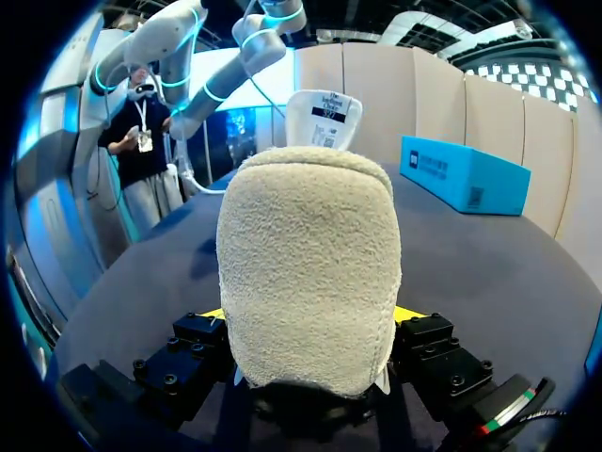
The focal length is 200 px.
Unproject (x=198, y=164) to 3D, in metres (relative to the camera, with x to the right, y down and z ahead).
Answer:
(-1.195, -0.701, 1.721)

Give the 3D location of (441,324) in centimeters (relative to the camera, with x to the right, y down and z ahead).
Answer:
(5.6, 4.1, 6.7)

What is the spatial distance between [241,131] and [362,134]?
1.251 metres

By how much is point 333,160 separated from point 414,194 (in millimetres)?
457

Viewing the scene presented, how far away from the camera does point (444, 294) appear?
0.160m

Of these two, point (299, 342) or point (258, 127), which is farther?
point (258, 127)

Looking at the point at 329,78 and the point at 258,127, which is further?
the point at 258,127

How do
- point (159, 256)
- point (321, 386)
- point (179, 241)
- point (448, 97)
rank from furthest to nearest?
1. point (448, 97)
2. point (179, 241)
3. point (159, 256)
4. point (321, 386)

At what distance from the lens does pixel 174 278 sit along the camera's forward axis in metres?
0.186

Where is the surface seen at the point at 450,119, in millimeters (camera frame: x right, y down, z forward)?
(1393, -1156, 1429)

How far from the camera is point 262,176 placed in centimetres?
5.5

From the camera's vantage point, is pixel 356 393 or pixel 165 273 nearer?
pixel 356 393

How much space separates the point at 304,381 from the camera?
5.1 centimetres

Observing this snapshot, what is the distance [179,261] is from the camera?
0.214 metres

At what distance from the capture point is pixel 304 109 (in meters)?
0.148

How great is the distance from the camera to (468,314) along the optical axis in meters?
0.131

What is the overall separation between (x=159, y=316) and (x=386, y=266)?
0.201m

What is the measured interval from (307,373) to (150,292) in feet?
0.701

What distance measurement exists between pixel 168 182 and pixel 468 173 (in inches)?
55.02

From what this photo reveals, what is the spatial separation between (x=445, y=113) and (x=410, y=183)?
1691 millimetres

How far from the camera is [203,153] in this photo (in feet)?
5.219

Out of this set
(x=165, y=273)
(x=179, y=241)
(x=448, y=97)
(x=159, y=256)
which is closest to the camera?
(x=165, y=273)

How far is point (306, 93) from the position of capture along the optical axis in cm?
14.5
